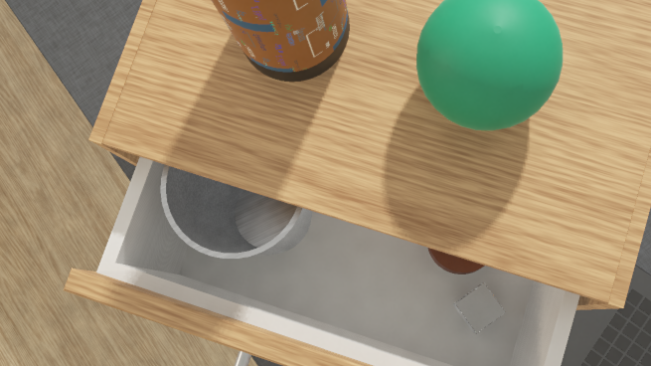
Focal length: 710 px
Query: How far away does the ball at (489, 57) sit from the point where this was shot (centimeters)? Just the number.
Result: 28.9
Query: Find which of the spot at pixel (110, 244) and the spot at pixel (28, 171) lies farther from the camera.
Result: spot at pixel (28, 171)
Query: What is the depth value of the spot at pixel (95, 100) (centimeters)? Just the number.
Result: 103.0
